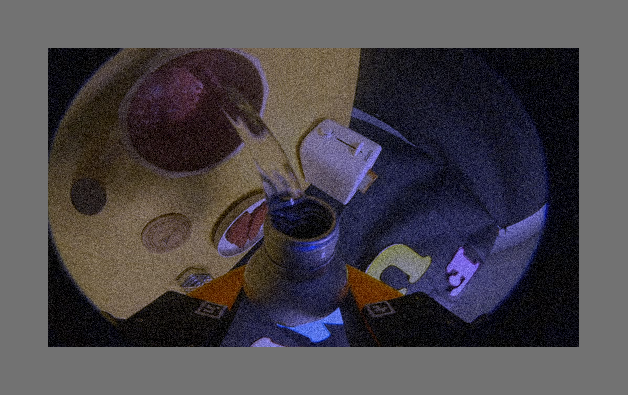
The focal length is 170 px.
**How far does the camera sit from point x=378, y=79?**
The depth is 0.596 m.

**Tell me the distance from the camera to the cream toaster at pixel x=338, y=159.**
0.335 m.

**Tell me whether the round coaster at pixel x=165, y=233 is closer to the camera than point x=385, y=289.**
no

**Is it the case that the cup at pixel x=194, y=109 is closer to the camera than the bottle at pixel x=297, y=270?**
no

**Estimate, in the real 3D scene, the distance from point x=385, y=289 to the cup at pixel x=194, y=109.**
I get 0.234 m.

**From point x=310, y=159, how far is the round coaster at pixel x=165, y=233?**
About 0.321 m apart.

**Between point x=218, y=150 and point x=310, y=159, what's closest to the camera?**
Point x=218, y=150 sits closer.

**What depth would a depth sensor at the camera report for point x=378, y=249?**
It's 0.646 m away.

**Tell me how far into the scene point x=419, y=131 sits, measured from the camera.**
It's about 0.730 m away.

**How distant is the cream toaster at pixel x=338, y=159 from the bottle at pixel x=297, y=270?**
Around 0.296 m.

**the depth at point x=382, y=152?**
It's 0.803 m away.

